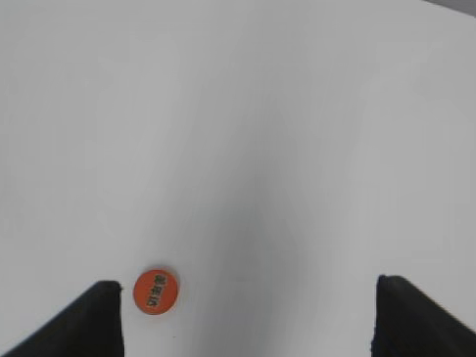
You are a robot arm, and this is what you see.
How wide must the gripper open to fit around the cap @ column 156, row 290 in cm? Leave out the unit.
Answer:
2.8
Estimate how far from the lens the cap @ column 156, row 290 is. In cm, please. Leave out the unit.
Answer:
29.7
